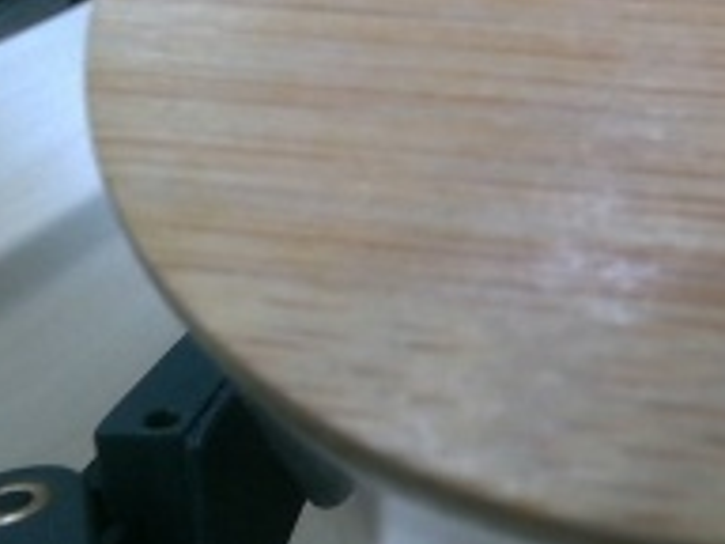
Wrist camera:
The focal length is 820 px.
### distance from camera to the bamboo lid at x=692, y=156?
approx. 4.9 centimetres

